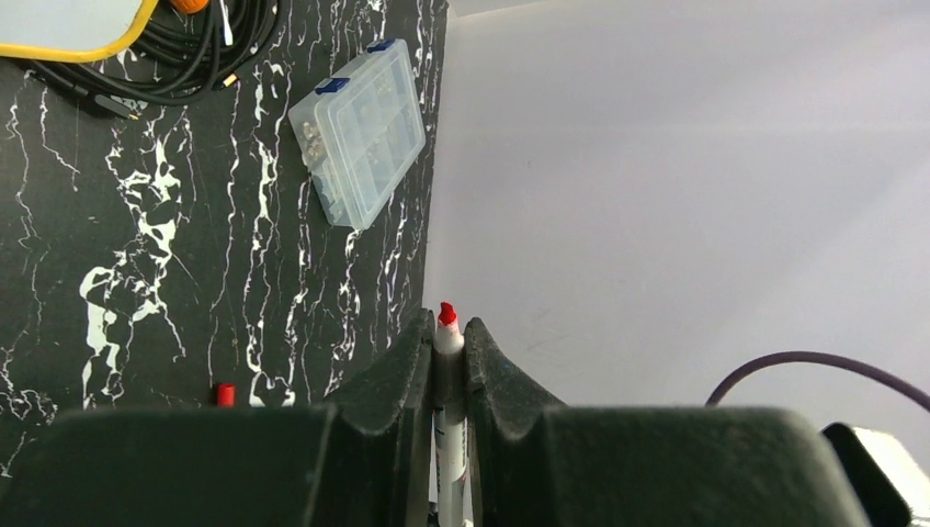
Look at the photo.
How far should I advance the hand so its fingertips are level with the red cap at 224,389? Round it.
Approx. 8 centimeters
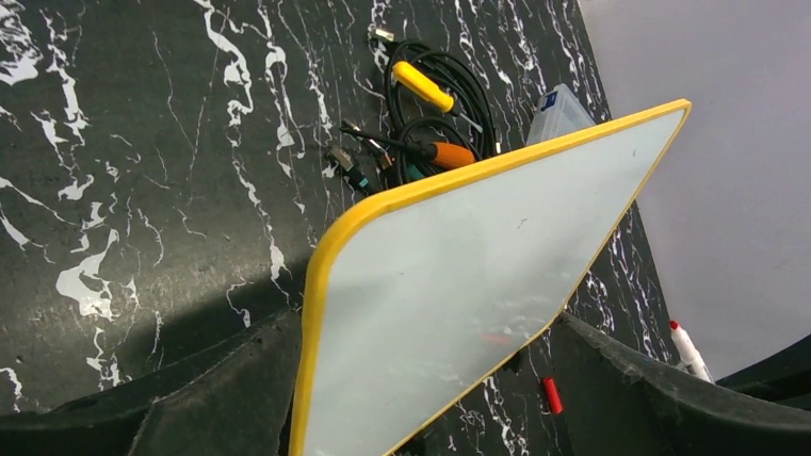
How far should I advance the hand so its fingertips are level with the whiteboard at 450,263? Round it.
Approx. 6 centimeters
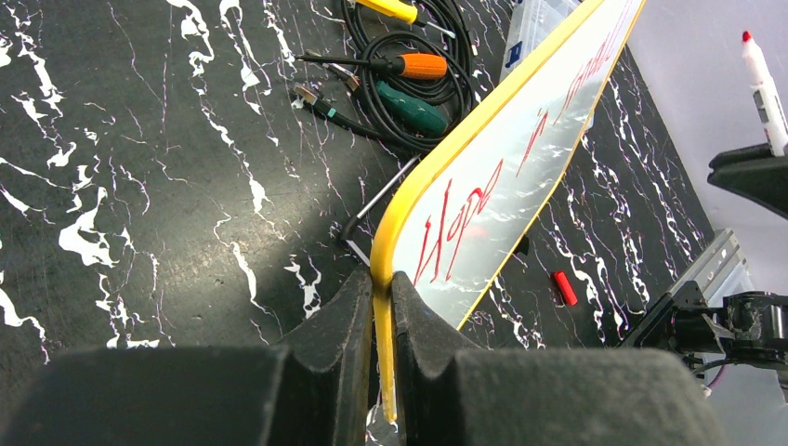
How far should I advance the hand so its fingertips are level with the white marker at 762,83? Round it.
Approx. 13 centimeters
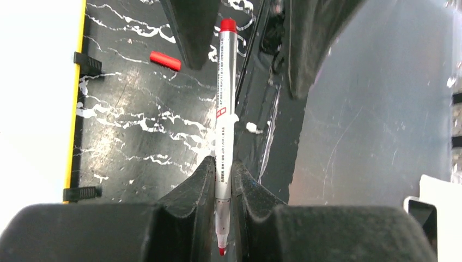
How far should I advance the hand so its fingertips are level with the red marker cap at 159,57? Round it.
Approx. 20 centimeters
